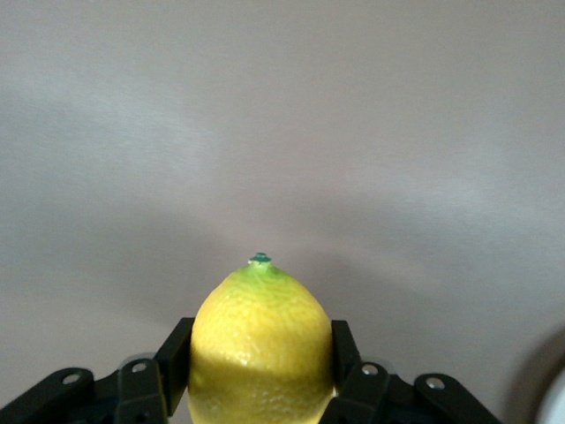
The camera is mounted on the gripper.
(1) What is the true 3D distance from the point at (312,352) to the lemon near (260,346) (centimetres)?
Solution: I get 2.1 cm.
(2) Is the point at (19,126) located more distant from the camera compared to the lemon near (260,346)? Return a boolean.
Solution: true
(3) The point at (131,52) and the point at (309,329): which is further from the camera?
Solution: The point at (131,52) is the more distant one.
(4) delta depth the point at (33,205) vs the point at (312,352) (centimetres)?
Solution: The gap is 12.2 cm.
(5) depth from camera for the point at (335,164)
[centimetres]
Solution: Somewhere near 25.4 cm.
(6) please estimate depth for the point at (149,258)
[centimetres]
Solution: Approximately 25.7 cm.
